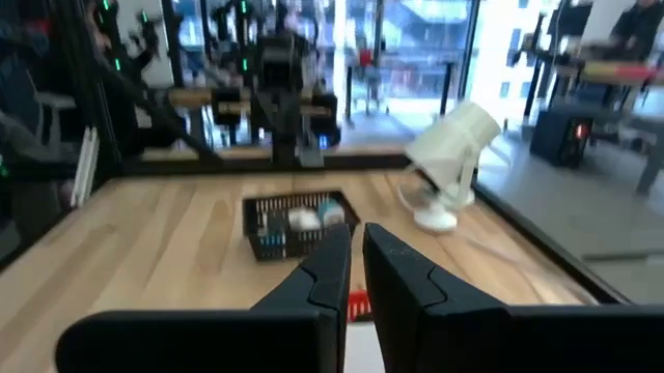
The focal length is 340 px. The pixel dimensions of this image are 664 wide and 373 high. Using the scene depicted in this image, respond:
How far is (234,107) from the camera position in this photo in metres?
0.511

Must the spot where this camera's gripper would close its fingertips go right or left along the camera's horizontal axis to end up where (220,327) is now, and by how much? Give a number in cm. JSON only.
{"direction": "left", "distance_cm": 2.2}

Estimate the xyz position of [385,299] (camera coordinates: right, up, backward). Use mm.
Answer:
(14, -29, -83)

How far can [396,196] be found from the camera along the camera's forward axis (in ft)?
2.126

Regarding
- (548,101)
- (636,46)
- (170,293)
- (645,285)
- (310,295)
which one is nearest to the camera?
(310,295)

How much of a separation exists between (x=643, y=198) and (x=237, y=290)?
332.3 centimetres

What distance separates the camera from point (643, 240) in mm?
2027

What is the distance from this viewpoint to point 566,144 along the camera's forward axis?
2.948m

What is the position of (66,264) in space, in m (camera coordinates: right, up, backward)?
(-0.347, -0.108, -0.441)

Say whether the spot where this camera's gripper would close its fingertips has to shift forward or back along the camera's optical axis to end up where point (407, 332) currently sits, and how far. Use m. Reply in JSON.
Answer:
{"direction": "back", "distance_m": 0.041}

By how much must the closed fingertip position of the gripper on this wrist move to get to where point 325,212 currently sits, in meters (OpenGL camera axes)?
(-0.018, -0.023, -0.373)

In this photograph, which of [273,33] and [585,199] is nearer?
[273,33]

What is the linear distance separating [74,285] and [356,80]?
4.058 metres

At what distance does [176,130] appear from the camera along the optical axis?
67.5cm

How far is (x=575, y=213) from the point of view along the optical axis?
7.628ft

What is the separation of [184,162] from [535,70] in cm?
400.4

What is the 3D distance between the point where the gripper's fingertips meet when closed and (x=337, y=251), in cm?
2.8

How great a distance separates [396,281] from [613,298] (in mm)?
450

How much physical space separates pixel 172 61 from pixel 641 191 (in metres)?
3.582

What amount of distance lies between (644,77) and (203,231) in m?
3.493

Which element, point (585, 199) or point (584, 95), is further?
point (584, 95)

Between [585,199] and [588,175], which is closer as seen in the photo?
[585,199]

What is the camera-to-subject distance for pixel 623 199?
2.536m

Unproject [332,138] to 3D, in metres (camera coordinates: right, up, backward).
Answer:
(0.004, 0.075, -0.560)

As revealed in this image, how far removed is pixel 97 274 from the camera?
0.426m

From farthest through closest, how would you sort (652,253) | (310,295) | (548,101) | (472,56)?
(472,56), (548,101), (652,253), (310,295)

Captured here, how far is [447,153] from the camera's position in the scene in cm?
55.9
